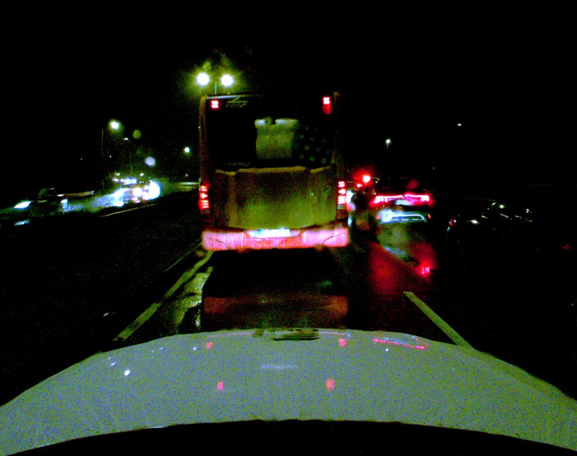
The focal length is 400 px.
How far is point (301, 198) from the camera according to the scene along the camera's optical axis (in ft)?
21.8

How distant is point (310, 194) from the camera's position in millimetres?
6668

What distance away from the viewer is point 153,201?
1314 centimetres

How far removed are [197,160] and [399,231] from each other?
556 cm

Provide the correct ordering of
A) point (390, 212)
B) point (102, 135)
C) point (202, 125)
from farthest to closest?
point (102, 135) > point (390, 212) > point (202, 125)

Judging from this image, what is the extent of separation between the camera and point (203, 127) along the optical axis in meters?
6.49

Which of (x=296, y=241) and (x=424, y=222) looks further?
(x=424, y=222)

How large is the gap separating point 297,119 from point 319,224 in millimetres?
1751

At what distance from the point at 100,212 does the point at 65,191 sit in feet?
94.3

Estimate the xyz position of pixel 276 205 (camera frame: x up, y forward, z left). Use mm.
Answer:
(361, 6642, 201)

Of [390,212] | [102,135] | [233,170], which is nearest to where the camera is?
[233,170]

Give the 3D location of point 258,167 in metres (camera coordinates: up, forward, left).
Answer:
(0.99, 6.58, 0.49)

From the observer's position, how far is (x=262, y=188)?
21.7 ft

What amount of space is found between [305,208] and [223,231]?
4.60 ft

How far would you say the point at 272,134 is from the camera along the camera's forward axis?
6501 millimetres

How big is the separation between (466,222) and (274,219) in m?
3.01

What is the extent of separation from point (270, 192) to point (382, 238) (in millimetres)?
4433

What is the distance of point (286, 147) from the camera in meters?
6.55

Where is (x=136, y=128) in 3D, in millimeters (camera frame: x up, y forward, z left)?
(16111, 63975, 25023)

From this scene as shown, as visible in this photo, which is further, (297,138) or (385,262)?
(385,262)

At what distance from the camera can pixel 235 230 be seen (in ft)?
21.9

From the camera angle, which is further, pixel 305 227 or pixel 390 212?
pixel 390 212

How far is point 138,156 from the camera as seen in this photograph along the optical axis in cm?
6728
